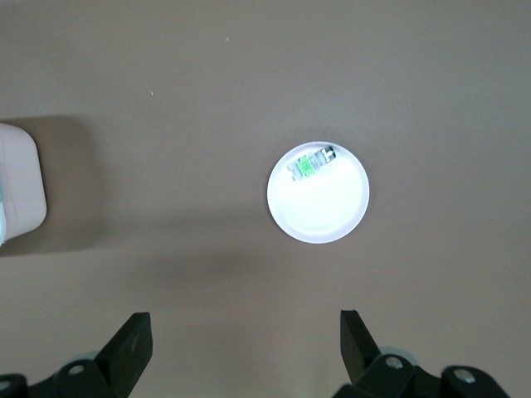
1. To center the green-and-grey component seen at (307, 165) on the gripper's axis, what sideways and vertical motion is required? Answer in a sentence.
The alignment correction needed for the green-and-grey component seen at (307, 165) in the gripper's frame is 84 mm to the right and 74 mm up.
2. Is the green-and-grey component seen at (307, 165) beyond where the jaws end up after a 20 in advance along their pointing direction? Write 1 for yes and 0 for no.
0
